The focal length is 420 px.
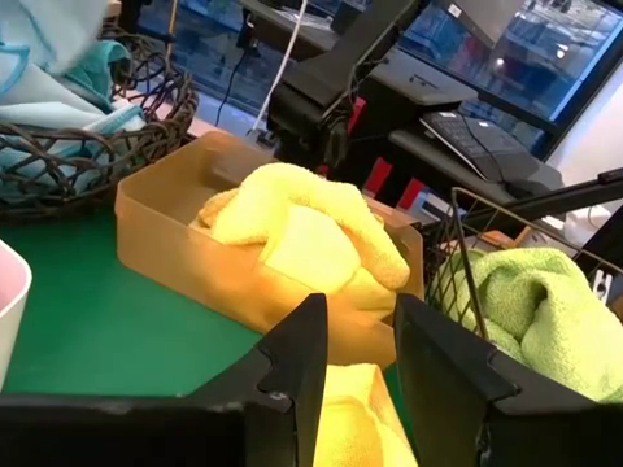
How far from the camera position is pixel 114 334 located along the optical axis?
0.936 ft

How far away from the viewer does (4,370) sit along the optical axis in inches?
8.29

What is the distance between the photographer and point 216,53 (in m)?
2.871

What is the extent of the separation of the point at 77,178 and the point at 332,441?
0.240 metres

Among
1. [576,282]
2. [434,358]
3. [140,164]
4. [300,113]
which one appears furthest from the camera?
[300,113]

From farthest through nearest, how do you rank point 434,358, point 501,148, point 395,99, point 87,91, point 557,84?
point 557,84 > point 501,148 > point 395,99 > point 87,91 > point 434,358

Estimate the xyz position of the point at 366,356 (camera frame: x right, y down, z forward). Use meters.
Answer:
(0.042, 0.094, 0.320)

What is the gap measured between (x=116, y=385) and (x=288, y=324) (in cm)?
22.2

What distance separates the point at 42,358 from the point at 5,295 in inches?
2.40

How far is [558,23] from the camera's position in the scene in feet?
8.781

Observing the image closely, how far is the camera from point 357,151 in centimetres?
85.0

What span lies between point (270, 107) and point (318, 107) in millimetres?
55

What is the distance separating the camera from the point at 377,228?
0.336 m

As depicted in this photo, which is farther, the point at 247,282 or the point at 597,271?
the point at 597,271

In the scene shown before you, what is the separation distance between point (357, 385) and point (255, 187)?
16.2cm

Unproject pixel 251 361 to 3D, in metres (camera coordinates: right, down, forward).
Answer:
(-0.010, 0.021, 0.067)

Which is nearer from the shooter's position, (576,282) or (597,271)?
(576,282)

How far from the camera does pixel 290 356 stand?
6.9cm

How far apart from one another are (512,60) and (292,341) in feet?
10.835

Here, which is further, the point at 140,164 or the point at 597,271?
the point at 597,271

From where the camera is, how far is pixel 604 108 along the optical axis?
2593mm

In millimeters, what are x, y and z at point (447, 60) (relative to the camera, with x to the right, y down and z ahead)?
(935, -1194, 2891)

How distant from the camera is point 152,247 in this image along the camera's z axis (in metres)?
0.315
